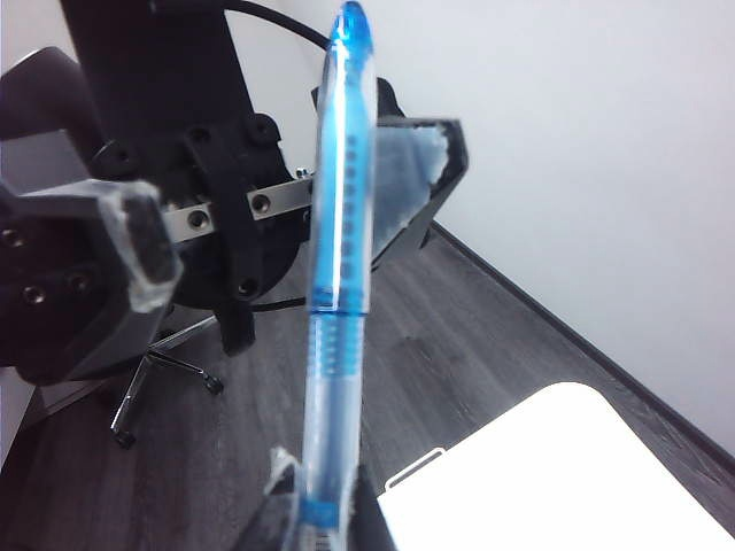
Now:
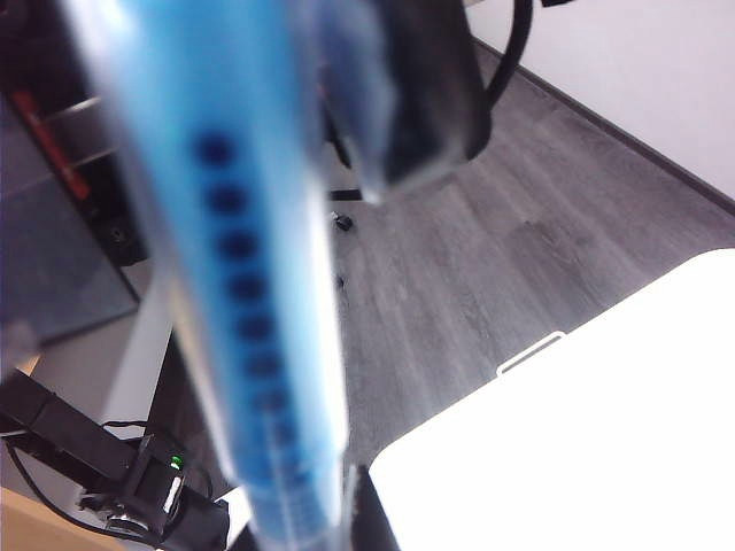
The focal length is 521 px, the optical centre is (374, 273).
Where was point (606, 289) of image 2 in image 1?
[476, 406]
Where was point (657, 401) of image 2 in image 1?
[519, 511]
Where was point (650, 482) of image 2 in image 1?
out of view
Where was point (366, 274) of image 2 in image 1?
[249, 380]
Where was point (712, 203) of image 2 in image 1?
[560, 333]
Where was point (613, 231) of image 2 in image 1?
[481, 352]
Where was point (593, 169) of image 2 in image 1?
[464, 294]
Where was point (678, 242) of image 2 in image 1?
[533, 366]
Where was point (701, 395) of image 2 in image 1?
[552, 506]
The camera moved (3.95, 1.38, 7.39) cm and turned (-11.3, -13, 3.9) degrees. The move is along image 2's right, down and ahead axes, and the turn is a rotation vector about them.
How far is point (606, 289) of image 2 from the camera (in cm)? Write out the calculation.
Match in image 1: (476, 406)
Lens distortion: small
Corrected for the turn = (476, 406) rotated by (11.3, 13, -3.9) degrees = (608, 294)
Shift in y = 294 - 289 = 5 px, too small to triangulate
Depth: about 145.5 cm
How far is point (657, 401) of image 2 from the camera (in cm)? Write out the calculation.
Match in image 1: (519, 511)
Lens distortion: small
Corrected for the turn = (519, 511) rotated by (11.3, 13, -3.9) degrees = (656, 397)
Shift in y = 397 - 401 = -4 px, too small to triangulate
Depth: about 46.9 cm
